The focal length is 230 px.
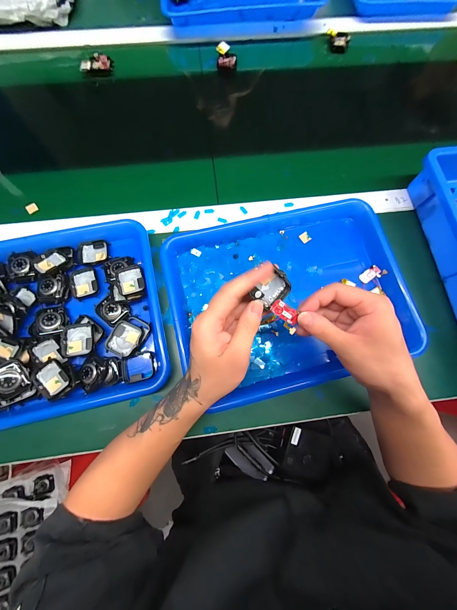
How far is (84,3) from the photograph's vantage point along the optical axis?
1.600ft

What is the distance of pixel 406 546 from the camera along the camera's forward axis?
223mm

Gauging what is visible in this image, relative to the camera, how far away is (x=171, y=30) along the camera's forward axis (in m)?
0.461

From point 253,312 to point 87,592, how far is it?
278mm

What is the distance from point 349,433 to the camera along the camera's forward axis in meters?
0.496

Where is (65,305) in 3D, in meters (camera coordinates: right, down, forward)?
(-0.231, 0.000, 0.325)

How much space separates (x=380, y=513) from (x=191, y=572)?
215mm

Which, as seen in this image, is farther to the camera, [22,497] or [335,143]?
[335,143]

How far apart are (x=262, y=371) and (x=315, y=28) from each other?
70.6 cm

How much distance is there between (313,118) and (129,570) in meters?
1.801

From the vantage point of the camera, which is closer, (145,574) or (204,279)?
(145,574)

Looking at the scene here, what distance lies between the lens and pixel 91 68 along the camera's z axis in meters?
0.437

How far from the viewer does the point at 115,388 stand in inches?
11.95

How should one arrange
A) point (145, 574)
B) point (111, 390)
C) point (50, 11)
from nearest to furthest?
1. point (145, 574)
2. point (111, 390)
3. point (50, 11)

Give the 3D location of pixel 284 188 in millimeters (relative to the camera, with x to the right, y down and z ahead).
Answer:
(214, -447, 882)

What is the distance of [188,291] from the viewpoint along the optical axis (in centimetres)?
34.1

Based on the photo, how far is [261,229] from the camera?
356 millimetres

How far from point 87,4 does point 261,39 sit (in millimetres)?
375

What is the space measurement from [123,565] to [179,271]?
0.323 metres

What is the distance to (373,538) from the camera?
0.782 feet

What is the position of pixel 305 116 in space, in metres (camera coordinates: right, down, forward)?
(0.446, -1.087, 1.328)

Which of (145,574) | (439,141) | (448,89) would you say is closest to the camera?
(145,574)

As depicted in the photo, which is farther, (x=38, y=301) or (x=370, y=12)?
(x=370, y=12)
